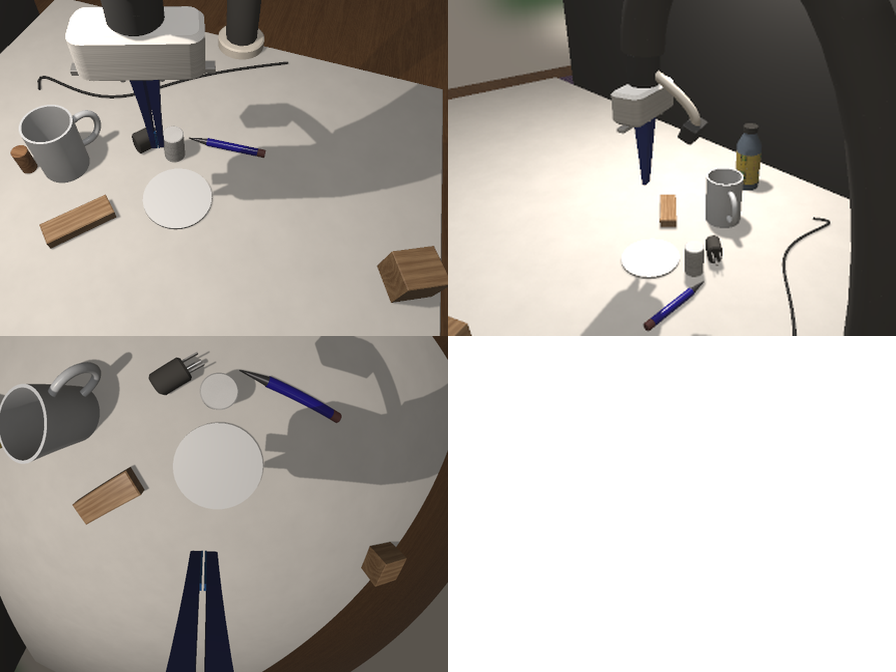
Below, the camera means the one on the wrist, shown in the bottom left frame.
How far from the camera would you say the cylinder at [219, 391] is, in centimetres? 15.9cm.
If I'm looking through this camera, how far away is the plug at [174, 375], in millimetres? 161mm.
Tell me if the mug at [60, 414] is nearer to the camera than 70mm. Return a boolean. False
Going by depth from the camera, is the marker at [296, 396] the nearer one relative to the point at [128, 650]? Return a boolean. True
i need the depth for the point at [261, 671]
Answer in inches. 19.7in.
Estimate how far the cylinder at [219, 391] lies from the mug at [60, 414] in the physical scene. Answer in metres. 0.133m.
